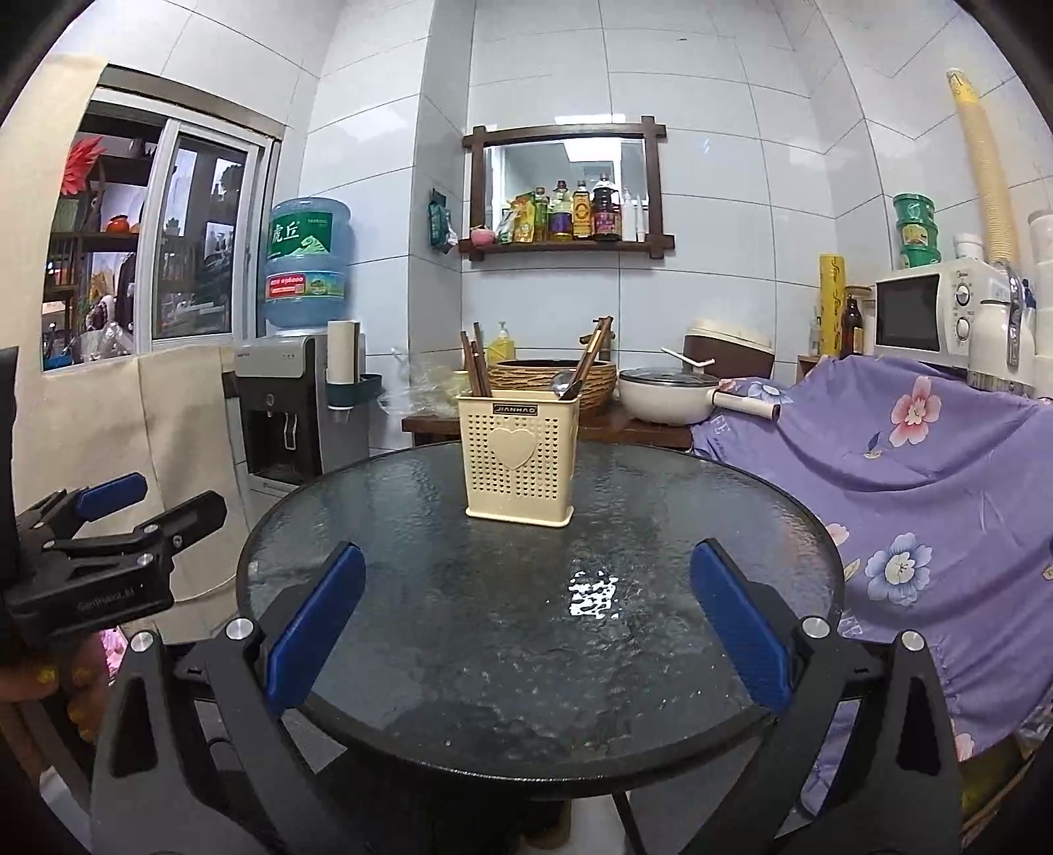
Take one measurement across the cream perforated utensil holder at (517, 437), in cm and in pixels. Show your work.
Actual size ~ 13.6 cm
Edges: (462, 454), (574, 460)
Size in pixels = sqrt((574 - 462)**2 + (460 - 454)**2) = 112 px
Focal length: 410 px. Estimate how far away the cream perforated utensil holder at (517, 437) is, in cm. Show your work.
Depth = focal length * actual size / size in pixels = 410 * 13.6 / 112 = 49.8 cm
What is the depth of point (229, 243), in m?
0.950
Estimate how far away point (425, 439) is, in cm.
118.3
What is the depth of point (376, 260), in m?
1.117
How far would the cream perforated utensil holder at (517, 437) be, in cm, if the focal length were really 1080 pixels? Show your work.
Depth = focal length * actual size / size in pixels = 1080 * 13.6 / 112 = 131.1 cm
